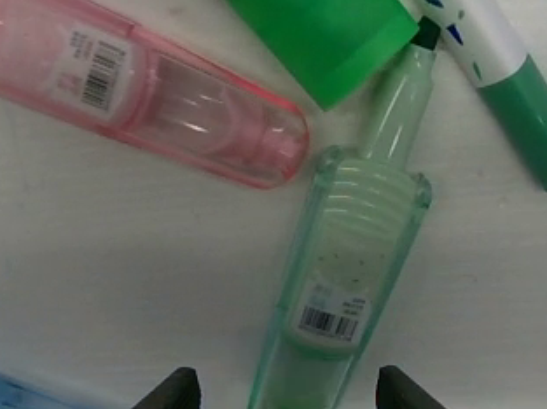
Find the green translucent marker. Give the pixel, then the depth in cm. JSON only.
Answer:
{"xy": [336, 298], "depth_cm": 15.9}

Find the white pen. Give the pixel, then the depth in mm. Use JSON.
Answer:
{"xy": [458, 11], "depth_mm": 148}

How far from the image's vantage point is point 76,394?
0.182 m

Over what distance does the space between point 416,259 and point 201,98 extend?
64mm

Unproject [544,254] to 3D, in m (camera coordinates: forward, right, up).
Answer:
(0.166, 0.066, -0.012)

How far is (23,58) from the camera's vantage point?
0.491 feet

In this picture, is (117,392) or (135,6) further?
(117,392)

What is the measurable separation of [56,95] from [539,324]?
0.127m

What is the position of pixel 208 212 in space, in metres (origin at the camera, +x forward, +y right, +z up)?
(0.167, -0.015, -0.002)

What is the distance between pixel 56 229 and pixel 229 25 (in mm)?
64

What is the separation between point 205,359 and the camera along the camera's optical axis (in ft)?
0.582

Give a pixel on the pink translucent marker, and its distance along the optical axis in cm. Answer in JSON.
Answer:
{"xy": [107, 67], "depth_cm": 14.9}

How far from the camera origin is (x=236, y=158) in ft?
0.514

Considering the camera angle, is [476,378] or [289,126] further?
[476,378]

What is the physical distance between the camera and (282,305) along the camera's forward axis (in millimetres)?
165

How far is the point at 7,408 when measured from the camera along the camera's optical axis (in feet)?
0.570

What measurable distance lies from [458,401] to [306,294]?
0.180 ft

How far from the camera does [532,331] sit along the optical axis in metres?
0.171

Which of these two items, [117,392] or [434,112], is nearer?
[434,112]

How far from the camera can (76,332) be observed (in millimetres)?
177
